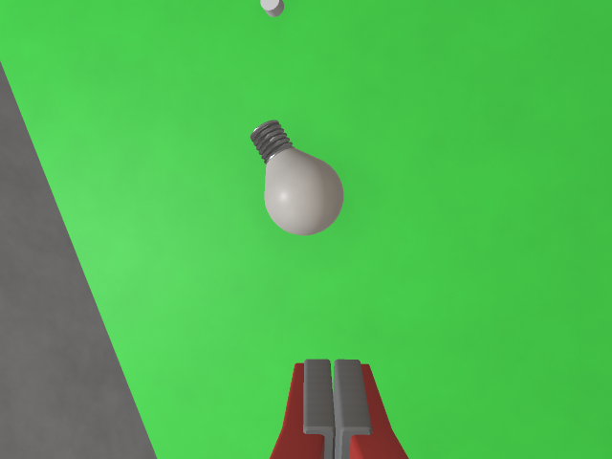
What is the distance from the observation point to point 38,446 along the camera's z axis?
2.104ft

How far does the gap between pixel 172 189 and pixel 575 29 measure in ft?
1.089

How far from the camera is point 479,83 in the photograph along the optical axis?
352 millimetres

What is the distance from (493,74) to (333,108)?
12.0 cm

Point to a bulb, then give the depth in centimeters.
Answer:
[296,184], 32.9 centimeters

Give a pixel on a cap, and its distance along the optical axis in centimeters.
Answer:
(273,7), 38.1 centimeters

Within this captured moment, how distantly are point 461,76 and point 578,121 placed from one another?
86mm

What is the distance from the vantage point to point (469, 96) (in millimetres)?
354

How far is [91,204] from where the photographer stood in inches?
17.38

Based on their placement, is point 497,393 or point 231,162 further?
point 231,162

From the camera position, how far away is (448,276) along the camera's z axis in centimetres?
35.7

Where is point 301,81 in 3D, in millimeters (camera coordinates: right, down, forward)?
(-3, -119, 388)

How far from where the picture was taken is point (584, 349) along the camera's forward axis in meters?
0.333

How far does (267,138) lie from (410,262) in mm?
142

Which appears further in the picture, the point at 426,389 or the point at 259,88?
the point at 259,88

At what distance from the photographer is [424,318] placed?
1.188ft

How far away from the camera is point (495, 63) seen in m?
0.349

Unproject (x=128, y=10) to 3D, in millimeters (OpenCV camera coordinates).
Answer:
(-159, -196, 432)
